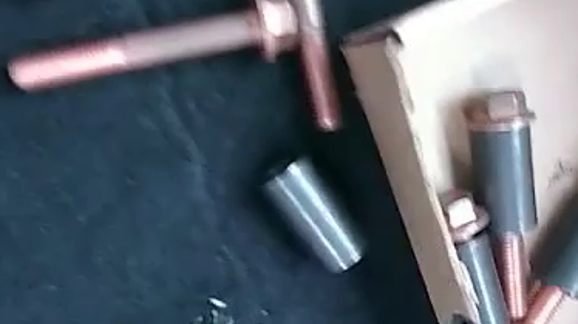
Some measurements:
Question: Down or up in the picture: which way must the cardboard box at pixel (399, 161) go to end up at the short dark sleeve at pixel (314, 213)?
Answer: Down.

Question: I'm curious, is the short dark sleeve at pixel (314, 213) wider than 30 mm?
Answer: No.

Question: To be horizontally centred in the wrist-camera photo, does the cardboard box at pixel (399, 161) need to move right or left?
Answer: Left.

